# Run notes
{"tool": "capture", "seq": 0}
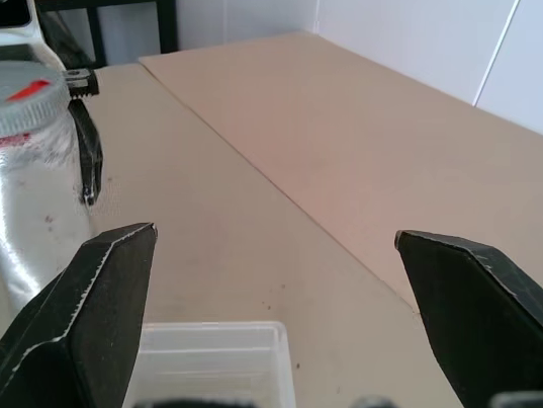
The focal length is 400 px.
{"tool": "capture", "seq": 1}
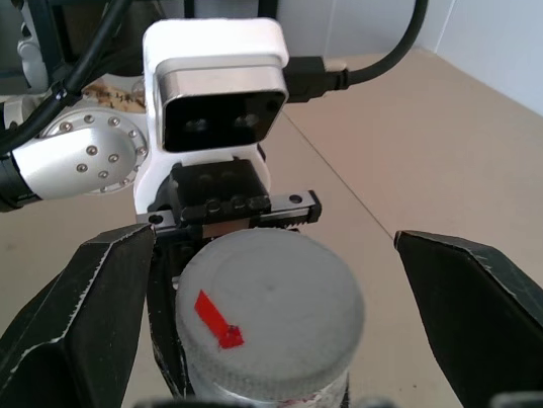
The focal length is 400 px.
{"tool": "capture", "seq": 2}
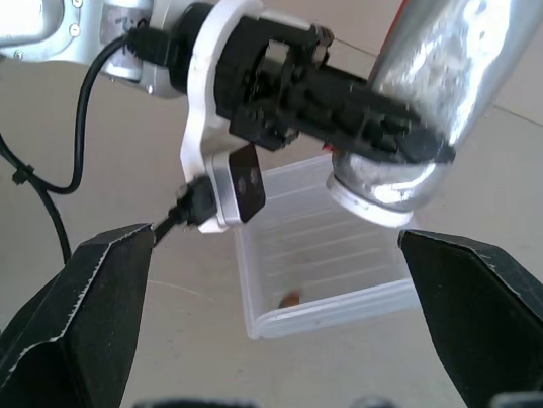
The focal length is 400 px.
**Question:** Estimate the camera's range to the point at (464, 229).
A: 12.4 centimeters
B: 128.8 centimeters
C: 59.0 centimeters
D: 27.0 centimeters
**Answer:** D: 27.0 centimeters

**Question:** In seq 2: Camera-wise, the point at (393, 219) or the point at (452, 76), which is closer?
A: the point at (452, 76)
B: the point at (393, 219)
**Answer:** A: the point at (452, 76)

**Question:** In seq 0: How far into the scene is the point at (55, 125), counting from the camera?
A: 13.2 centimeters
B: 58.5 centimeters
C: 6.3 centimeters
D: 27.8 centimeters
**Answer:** A: 13.2 centimeters

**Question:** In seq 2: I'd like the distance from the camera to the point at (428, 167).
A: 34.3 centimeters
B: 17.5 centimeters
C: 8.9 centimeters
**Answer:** B: 17.5 centimeters

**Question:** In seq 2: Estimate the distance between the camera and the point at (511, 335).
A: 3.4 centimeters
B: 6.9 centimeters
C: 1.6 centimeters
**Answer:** B: 6.9 centimeters

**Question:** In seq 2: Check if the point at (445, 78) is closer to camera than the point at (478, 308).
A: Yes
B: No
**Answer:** B: No

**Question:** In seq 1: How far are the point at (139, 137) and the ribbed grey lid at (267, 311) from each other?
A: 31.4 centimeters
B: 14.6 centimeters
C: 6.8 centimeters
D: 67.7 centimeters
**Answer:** B: 14.6 centimeters

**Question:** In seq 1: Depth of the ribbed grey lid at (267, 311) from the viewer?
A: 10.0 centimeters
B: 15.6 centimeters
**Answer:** A: 10.0 centimeters

